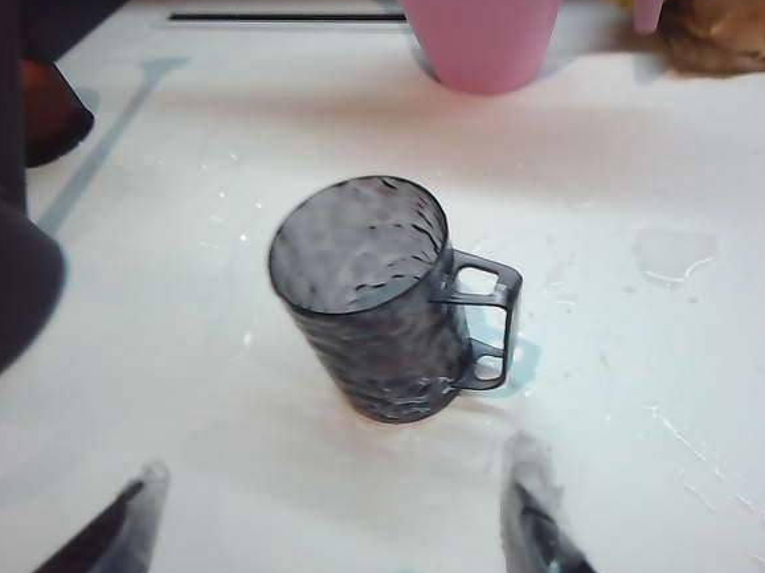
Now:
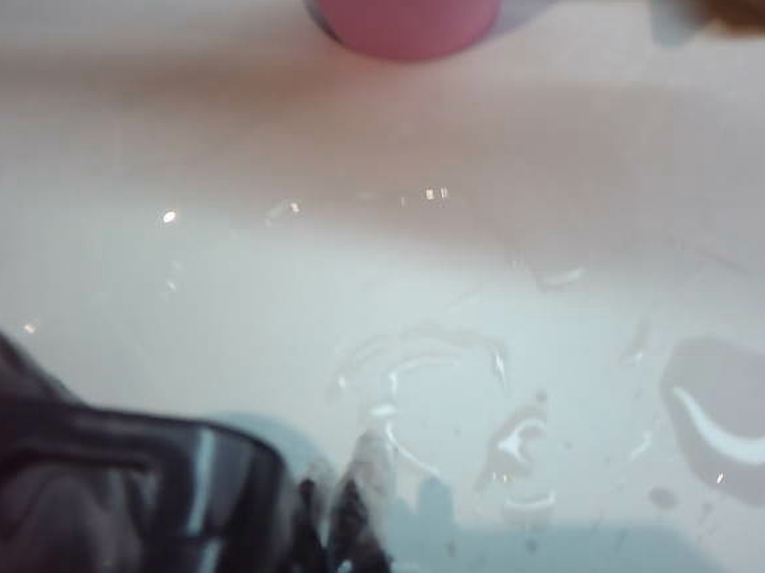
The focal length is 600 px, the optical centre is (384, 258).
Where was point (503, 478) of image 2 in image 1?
[554, 288]
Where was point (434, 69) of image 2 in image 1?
[503, 99]
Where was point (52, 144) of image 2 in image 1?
[268, 147]
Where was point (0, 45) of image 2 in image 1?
[206, 86]
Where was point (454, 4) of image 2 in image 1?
[517, 62]
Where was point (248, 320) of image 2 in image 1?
hidden
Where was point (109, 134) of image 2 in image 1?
[304, 140]
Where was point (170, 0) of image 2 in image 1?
[320, 57]
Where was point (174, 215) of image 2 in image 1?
hidden
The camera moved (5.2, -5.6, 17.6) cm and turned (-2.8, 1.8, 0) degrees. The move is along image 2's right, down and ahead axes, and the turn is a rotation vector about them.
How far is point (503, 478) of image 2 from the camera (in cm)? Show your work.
Same point in image 1: (554, 288)
Lens distortion: small
With the camera's turn undone = (554, 288) rotated by (2.8, -1.8, 0) degrees = (534, 259)
Parallax in y = 259 − 478 = -219 px
Pixels from centre = 259 − 258 = 1 px
Depth = (focal length × move down − pixels from centre × move ahead) / parallax = (600 × (-5.6) − 1 × 17.6) / (-219) = (-3360 − 17.6) / (-219) = -3377.6 / (-219) = 15.4 cm
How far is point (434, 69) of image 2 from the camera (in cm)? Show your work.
Same point in image 1: (503, 99)
Lens distortion: small
With the camera's turn undone = (503, 99) rotated by (2.8, -1.8, 0) degrees = (485, 68)
Parallax in x = 485 − 434 = 51 px
Pixels from centre = 485 − 384 = 101 px
Depth = (focal length × move right − pixels from centre × move ahead) / parallax = (600 × 5.2 − 101 × 17.6) / 51 = (3120 − 1777.6) / 51 = 1342.4 / 51 = 26.3 cm
